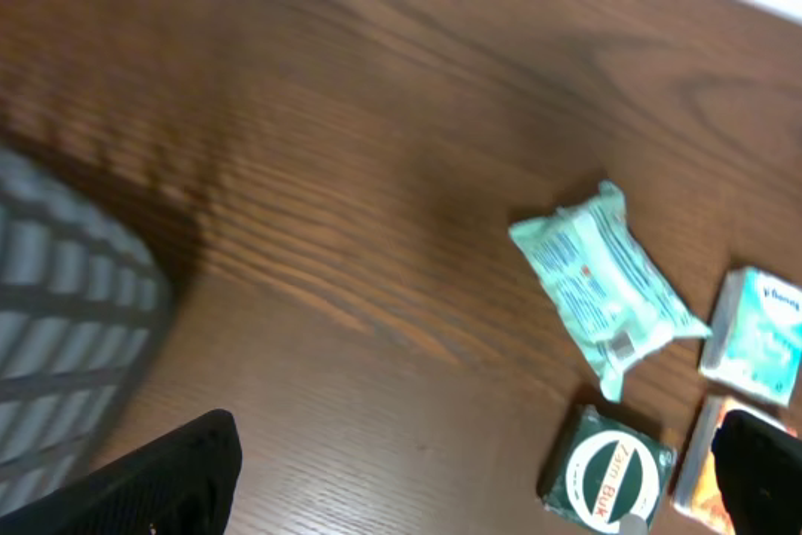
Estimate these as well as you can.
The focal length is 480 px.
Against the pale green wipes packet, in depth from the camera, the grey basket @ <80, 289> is closer.
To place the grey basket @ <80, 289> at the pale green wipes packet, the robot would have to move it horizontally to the right in the image.
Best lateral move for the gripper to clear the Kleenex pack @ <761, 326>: left.
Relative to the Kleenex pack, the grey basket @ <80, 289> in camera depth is closer.
